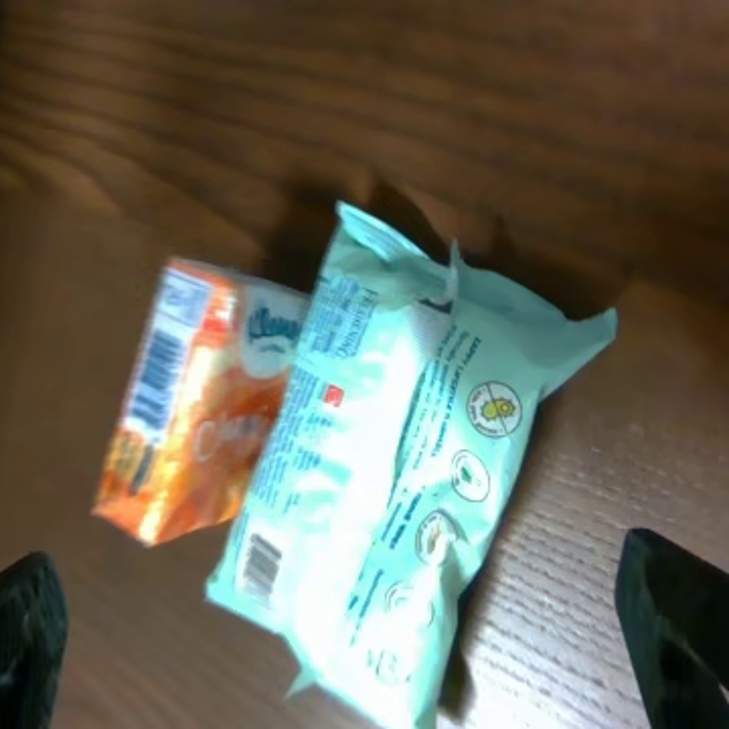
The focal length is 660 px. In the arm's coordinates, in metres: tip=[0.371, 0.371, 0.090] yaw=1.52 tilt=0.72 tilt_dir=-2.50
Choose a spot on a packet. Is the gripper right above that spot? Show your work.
Packet: at (436, 355)
Going straight down, the gripper lands at: (469, 538)
Offset right in the picture: about -0.006 m
Offset up in the picture: about 0.044 m
Picture right, in the arm's axes = (cos(yaw), sin(yaw)) = (cos(1.52), sin(1.52)) = (0.051, 0.999)
Picture up, in the arm's axes = (-sin(yaw), cos(yaw)) = (-0.999, 0.051)
Move = offset right * picture right + offset up * picture up = -0.006 * (0.051, 0.999) + 0.044 * (-0.999, 0.051) = (-0.044, -0.004) m
New position = tip + move = (0.371, 0.371) + (-0.044, -0.004) = (0.327, 0.367) m
Distance to move = sqrt((-0.044)^2 + (-0.004)^2) = 0.044 m
Lined up (within 0.02 m)? 0.044 >= 0.02, so no
